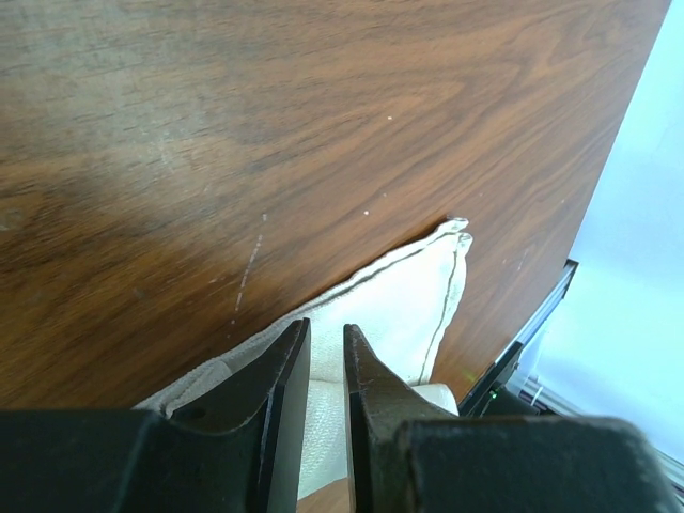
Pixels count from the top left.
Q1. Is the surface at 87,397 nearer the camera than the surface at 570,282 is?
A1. Yep

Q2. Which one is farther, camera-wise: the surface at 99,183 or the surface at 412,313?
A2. The farther one is the surface at 412,313.

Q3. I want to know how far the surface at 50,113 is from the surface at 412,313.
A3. Around 7.6 in, point to point.

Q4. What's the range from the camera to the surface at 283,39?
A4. The depth is 4.2 in.

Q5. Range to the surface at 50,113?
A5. The depth is 3.1 in.

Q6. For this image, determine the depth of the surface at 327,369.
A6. 7.5 in from the camera.

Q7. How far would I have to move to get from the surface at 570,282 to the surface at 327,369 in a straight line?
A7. Roughly 24.8 in.

